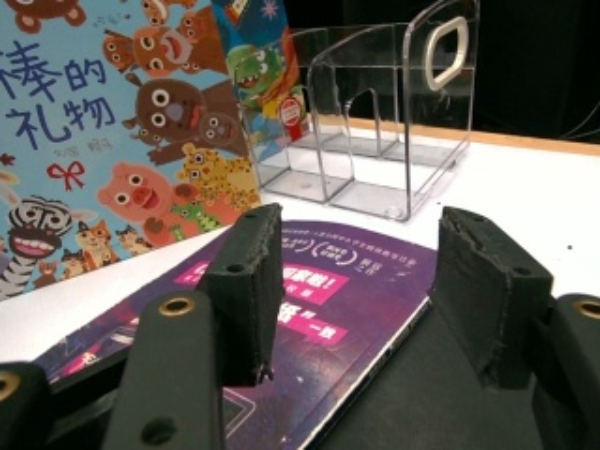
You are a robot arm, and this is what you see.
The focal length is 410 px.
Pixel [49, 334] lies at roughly 0.29m from the camera.
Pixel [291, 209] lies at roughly 0.37m from the camera.
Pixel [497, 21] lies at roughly 1.62m from the camera.
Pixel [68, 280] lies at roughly 0.34m from the camera.
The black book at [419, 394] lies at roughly 0.15m from the camera.
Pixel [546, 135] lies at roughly 1.50m from the camera.
